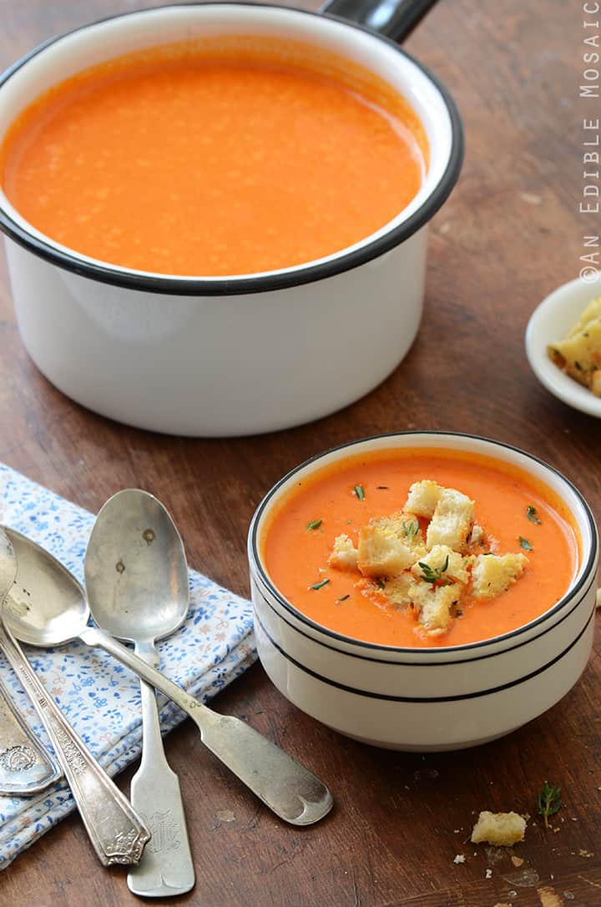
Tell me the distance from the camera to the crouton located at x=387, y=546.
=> 66.9 cm
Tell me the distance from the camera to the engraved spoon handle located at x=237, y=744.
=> 68.0 cm
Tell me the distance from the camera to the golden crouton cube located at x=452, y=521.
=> 68.4 cm
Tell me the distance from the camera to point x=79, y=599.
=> 74.2 cm
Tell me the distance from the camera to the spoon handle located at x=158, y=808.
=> 66.5 cm
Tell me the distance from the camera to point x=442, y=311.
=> 91.7 cm
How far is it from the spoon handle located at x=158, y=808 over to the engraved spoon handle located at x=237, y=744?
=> 3.7 cm
